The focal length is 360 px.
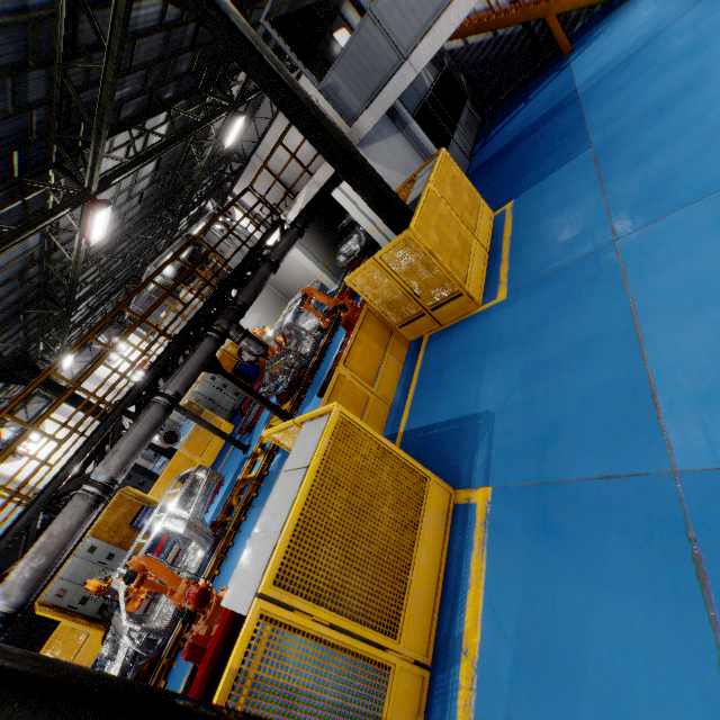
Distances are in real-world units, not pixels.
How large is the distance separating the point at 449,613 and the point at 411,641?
1.76 ft

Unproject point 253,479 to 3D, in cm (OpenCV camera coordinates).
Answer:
(-302, 341, 1024)

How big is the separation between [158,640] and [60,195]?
12.1m

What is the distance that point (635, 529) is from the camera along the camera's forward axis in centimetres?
330

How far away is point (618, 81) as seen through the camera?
9.30 meters

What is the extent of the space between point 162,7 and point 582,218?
1096 centimetres

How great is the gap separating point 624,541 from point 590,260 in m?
4.45

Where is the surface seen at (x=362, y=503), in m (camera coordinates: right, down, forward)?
(0.03, 1.60, 4.03)

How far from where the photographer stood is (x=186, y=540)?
32.7ft

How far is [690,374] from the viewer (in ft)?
12.4

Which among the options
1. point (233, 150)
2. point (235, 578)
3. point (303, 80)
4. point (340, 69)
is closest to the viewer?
point (235, 578)

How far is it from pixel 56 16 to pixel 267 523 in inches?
376

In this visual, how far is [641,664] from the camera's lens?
2.76 m

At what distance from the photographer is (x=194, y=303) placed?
17.0 m

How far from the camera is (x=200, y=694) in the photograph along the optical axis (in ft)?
18.4

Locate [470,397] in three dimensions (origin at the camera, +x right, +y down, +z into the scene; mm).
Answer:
(1853, 630, 6020)

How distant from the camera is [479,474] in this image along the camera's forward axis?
4.94m

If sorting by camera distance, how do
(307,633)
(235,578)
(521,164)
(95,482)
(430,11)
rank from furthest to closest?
1. (521,164)
2. (430,11)
3. (95,482)
4. (235,578)
5. (307,633)

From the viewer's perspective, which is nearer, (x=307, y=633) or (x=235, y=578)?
(x=307, y=633)

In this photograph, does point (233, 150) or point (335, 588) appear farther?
point (233, 150)

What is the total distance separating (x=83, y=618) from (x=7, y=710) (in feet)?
54.3

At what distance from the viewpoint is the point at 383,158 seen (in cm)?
1110

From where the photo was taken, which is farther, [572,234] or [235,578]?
[572,234]
